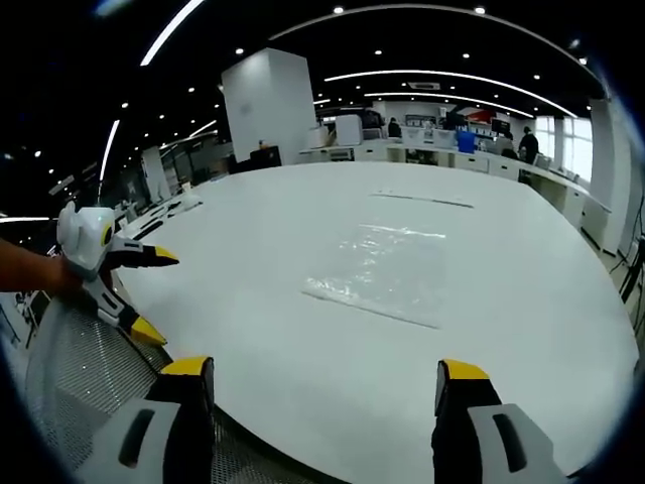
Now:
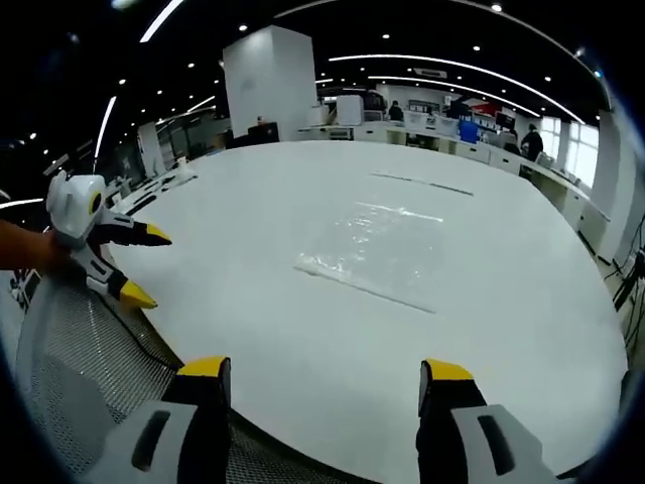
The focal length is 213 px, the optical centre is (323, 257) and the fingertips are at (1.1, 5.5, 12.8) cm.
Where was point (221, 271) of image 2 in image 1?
[229, 295]
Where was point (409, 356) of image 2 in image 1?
[416, 373]
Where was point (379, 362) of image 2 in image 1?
[386, 381]
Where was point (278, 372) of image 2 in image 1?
[285, 392]
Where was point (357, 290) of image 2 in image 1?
[364, 311]
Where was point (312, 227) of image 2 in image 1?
[318, 251]
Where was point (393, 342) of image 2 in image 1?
[400, 360]
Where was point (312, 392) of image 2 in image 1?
[320, 411]
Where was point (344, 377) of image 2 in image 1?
[352, 397]
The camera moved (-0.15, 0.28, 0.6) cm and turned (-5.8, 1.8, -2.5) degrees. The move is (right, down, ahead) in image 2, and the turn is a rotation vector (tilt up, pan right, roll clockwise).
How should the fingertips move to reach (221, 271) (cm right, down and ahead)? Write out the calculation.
Same point in image 1: (229, 295)
Lens distortion: small
With the camera's turn undone = (229, 295) rotated by (5.8, -1.8, 2.5) degrees = (221, 269)
Disparity in y = 269 − 271 = -2 px, too small to triangulate
Depth by eye ≈ 27.1 cm
Right of the camera ≈ -14.2 cm
Down from the camera ≈ 1.9 cm
Offset = (right, down, depth) − fingertips = (-14.2, 1.9, 27.1) − (1.1, 5.5, 12.8) = (-15.3, -3.6, 14.3) cm
Is that point where the fingertips would close? no
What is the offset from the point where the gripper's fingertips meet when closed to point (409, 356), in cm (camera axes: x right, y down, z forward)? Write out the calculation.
Same point in image 1: (416, 373)
Lens distortion: too large to triangulate
Depth by eye ≈ 16.2 cm
Right of the camera ≈ 7.6 cm
Down from the camera ≈ 8.7 cm
Offset = (right, down, depth) − fingertips = (7.6, 8.7, 16.2) − (1.1, 5.5, 12.8) = (6.5, 3.2, 3.4) cm
Is that point where the fingertips would close? no
